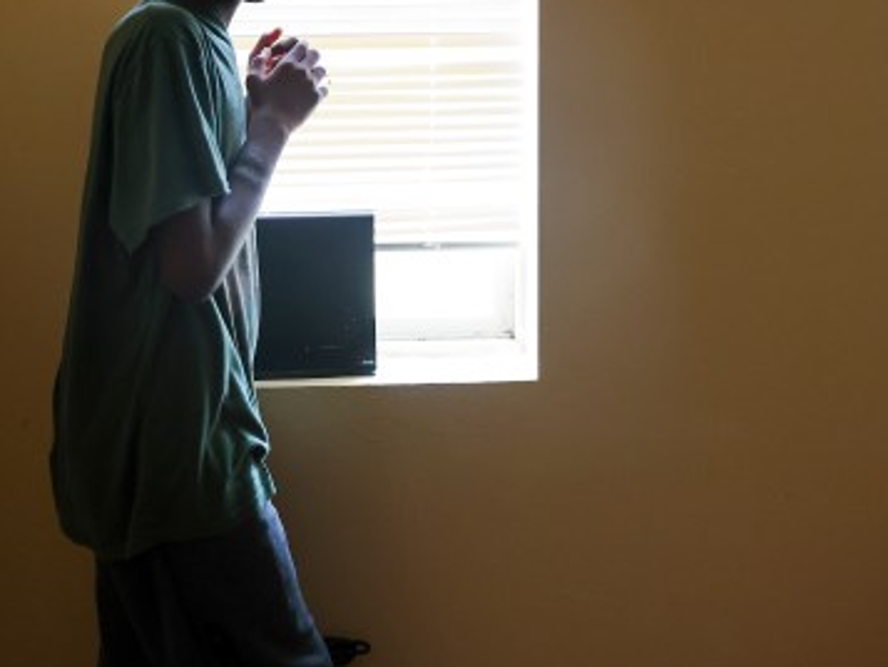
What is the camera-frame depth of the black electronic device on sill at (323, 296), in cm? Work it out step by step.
Edges: (315, 213), (315, 379)
Physical size parallel to the image plane ≈ 26.5 cm
Size in the image = 379 - 213 = 166 px
Focal length ≈ 1070 px
Distance = focal length · physical size / size in the image = 1070 · 26.5 / 166 = 170.8 cm
